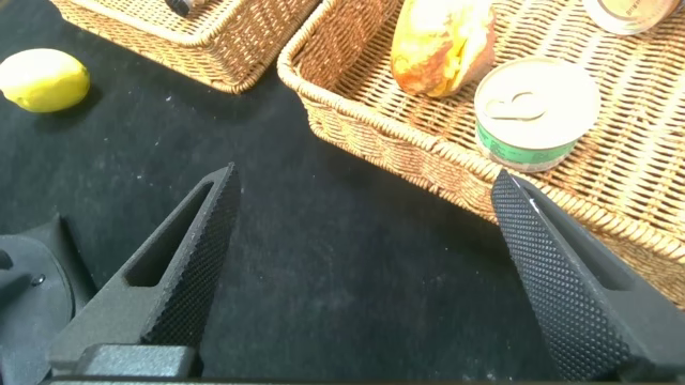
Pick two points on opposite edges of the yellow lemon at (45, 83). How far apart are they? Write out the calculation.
True size ≈ 6.9 cm
Endpoints: (45, 48), (45, 112)
Apparent size = 112 - 48 = 64 px
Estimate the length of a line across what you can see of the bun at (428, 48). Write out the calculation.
True size ≈ 6.5 cm
Endpoints: (391, 48), (491, 48)
Apparent size = 491 - 391 = 100 px
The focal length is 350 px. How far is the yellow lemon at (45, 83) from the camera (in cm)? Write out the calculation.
Distance from the camera = focal length · true size / apparent size = 350 · 6.9 / 64 = 37.7 cm
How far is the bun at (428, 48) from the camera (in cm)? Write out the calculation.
Distance from the camera = focal length · true size / apparent size = 350 · 6.5 / 100 = 22.8 cm
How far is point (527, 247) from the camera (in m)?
0.104
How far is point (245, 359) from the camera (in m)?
0.234
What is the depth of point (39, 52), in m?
0.375
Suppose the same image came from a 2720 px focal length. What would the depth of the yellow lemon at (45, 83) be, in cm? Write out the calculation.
Distance from the camera = focal length · true size / apparent size = 2720 · 6.9 / 64 = 293.2 cm
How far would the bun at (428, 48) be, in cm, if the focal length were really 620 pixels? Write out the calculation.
Distance from the camera = focal length · true size / apparent size = 620 · 6.5 / 100 = 40.3 cm
